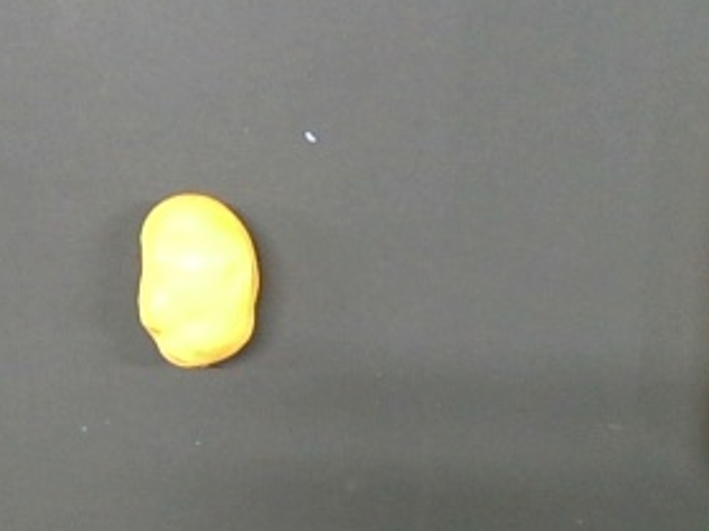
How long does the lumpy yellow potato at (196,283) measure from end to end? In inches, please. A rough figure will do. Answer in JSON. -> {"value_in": 4}
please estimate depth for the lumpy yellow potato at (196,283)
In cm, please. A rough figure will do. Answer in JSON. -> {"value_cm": 51}
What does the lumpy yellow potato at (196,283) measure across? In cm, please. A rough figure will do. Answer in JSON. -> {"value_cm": 6}
